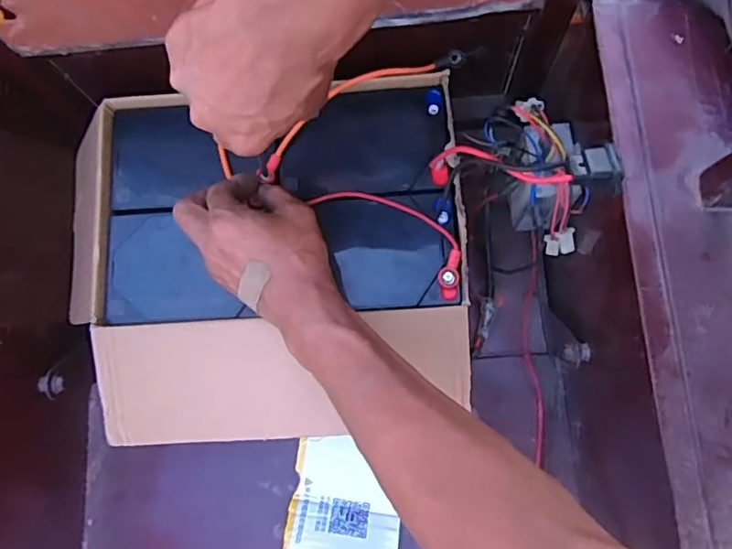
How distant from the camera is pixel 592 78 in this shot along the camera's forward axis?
1.574 feet

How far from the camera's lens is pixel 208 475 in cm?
55.6

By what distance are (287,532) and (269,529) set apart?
2.6 centimetres

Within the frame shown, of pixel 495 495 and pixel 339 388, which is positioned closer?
pixel 495 495

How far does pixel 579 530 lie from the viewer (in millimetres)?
292

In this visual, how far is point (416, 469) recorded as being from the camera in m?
0.32

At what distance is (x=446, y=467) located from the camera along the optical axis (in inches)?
12.40

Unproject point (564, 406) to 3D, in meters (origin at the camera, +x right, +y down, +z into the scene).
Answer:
(0.188, 0.125, 0.550)

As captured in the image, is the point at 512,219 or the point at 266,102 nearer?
the point at 266,102

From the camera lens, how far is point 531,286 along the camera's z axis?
1.872 ft

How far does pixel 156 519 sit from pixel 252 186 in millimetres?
330

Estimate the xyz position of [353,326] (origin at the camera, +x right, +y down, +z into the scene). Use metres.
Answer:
(-0.008, 0.035, 0.396)

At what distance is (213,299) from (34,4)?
244mm

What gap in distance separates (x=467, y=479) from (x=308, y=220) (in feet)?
0.72

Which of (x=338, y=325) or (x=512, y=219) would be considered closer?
(x=338, y=325)

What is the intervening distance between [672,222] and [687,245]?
0.059ft

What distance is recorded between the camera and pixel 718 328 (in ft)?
1.24

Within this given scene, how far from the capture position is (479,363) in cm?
56.2

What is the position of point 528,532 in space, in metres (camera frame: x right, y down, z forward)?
(0.081, 0.129, 0.288)

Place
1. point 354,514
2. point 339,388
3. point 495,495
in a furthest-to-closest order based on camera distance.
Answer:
point 354,514 > point 339,388 > point 495,495

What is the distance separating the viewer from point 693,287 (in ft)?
1.26

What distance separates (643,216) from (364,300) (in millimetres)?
216

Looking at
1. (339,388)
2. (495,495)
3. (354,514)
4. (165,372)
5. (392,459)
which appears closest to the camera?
(495,495)
